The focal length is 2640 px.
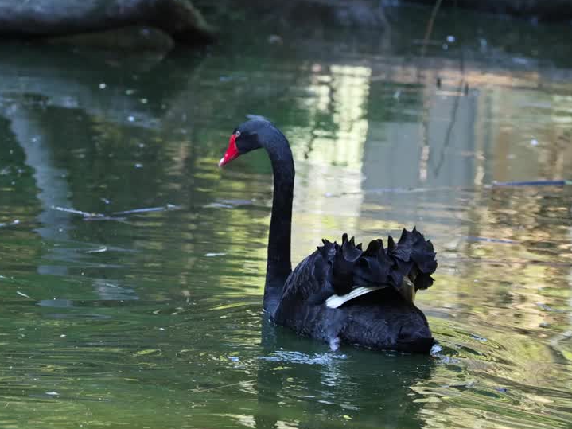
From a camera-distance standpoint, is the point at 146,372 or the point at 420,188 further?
the point at 420,188

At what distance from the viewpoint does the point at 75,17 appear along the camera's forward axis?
29489 mm

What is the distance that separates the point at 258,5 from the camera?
43564 millimetres

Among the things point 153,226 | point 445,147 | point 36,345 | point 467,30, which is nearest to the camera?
point 36,345

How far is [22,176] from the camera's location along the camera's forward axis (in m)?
17.3

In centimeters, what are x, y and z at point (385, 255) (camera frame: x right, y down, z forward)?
(38, 16, 1015)

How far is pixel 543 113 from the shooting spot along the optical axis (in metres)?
24.6

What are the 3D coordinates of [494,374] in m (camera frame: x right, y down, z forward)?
(0.80, 0.61, 10.11)

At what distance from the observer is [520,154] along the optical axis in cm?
2053

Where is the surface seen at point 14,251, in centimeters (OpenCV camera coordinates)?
(-139, 19, 1346)

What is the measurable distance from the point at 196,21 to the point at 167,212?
53.0 feet

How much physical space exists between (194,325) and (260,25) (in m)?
26.9

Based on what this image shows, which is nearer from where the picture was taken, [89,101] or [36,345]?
[36,345]

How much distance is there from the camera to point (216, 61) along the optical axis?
30.0 meters

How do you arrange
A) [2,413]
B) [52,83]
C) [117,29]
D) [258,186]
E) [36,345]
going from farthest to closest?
[117,29] → [52,83] → [258,186] → [36,345] → [2,413]

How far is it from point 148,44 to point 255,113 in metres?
9.51

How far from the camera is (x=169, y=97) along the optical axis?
24.7 meters

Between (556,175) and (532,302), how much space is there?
6816 millimetres

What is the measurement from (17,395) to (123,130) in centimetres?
1205

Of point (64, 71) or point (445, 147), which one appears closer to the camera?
point (445, 147)

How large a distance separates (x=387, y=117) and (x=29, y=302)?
1186 cm

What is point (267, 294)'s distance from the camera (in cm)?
1194

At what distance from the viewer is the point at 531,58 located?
1304 inches
